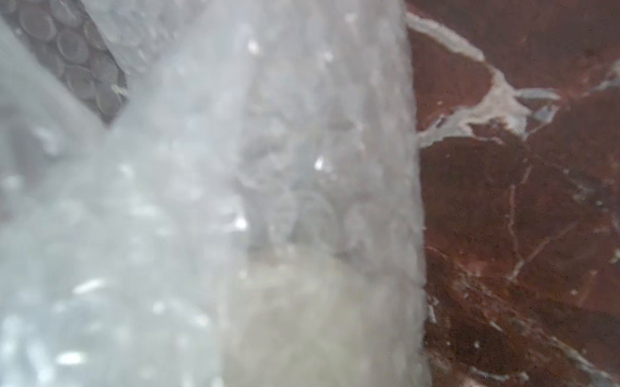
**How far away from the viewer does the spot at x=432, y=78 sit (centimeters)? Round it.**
Around 10 cm.

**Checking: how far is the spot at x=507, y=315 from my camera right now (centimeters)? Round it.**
Around 10 cm.

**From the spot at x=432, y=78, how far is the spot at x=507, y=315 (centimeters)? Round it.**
Around 7 cm.

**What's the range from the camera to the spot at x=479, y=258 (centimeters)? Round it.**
Around 10 cm.

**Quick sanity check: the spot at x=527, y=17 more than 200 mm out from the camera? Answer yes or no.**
No.

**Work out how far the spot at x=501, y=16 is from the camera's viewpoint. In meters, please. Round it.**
Around 0.09 m.

